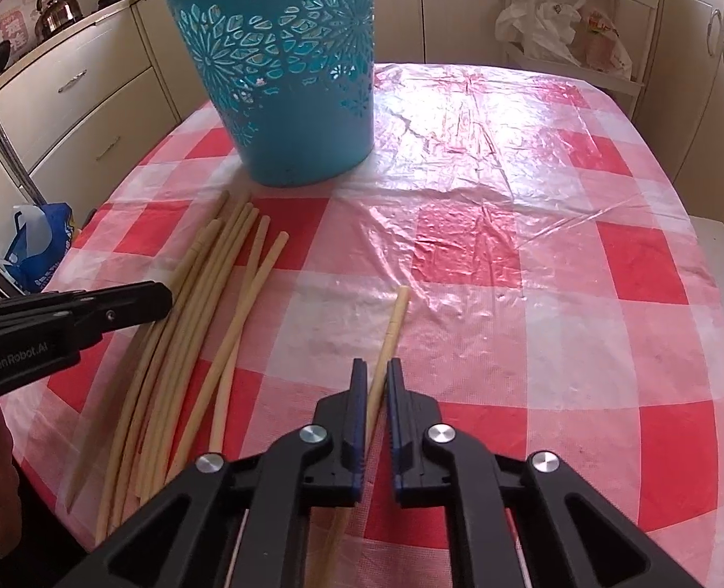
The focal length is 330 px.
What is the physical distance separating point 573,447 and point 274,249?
6.71 inches

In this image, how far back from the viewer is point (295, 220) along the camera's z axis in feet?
0.622

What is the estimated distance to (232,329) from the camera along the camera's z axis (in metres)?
0.150

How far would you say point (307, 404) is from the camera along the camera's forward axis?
0.127m

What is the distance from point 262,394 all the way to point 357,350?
4.5cm

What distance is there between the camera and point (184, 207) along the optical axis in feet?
0.708

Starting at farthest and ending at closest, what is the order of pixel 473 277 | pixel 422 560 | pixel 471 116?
1. pixel 471 116
2. pixel 473 277
3. pixel 422 560

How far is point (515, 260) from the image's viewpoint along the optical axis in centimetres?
15.3

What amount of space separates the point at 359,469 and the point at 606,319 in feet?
0.431

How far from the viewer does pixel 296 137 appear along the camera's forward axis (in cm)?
17.5

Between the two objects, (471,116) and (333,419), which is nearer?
(333,419)

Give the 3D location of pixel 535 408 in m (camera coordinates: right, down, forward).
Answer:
(0.067, 0.045, 0.111)

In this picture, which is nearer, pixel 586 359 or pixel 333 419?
pixel 333 419

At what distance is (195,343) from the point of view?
148 mm

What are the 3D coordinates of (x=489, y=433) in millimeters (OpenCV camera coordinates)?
(47, 52, 109)

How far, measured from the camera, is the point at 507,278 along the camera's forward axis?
14.7 centimetres

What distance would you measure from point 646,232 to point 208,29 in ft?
0.895

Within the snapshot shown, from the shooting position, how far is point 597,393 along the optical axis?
108 mm

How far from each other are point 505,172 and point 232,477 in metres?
0.213

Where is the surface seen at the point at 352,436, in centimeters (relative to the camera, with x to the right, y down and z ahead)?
(-0.3, 3.5, 7.7)

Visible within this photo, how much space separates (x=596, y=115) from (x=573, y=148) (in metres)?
0.092

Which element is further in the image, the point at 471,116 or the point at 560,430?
the point at 471,116

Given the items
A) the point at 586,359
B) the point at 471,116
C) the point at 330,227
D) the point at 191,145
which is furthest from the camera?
the point at 191,145
